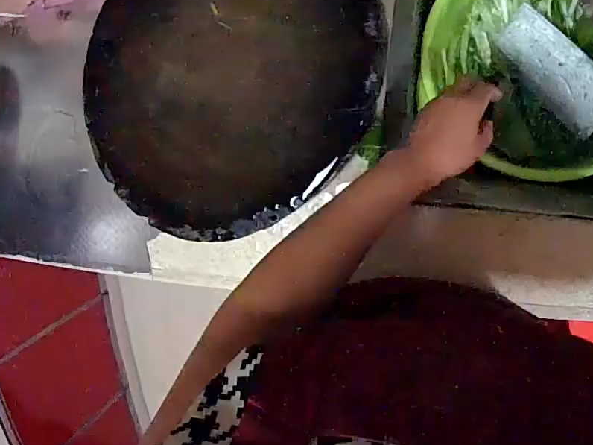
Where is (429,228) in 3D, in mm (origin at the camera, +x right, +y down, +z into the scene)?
(136, 6, 456)

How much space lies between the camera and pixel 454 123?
1.309 ft

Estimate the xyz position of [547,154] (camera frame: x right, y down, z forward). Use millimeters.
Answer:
(297, -88, 488)

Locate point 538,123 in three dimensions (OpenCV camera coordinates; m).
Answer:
(0.283, -0.126, 0.488)

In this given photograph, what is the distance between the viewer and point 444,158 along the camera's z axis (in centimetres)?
38.5

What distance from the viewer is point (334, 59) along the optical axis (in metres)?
0.42

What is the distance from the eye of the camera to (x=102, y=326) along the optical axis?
57.29 inches

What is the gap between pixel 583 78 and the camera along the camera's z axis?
430 millimetres

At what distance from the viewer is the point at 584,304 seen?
41.3 cm

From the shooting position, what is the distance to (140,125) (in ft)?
1.69

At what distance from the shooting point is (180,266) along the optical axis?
58.1cm

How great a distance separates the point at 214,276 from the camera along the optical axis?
56.1 centimetres
